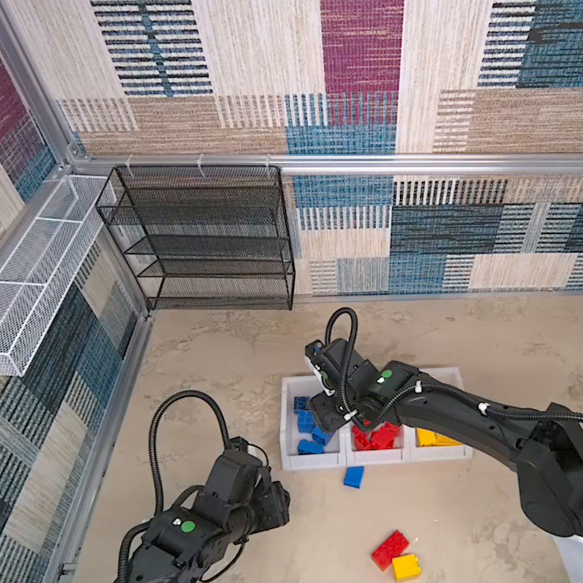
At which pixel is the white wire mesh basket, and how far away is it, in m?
(3, 333), 0.928 m
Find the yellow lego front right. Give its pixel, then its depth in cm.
(407, 566), 80.6 cm
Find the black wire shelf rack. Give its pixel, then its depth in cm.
(194, 236), 111.4 cm
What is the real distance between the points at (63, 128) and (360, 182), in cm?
57.0
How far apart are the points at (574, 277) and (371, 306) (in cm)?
52.7
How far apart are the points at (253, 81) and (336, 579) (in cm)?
86.8
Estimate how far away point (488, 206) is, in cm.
107.5
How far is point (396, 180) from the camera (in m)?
1.02
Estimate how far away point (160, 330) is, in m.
1.18
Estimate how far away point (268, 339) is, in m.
1.16
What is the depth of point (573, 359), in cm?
111.3
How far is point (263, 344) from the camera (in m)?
1.15
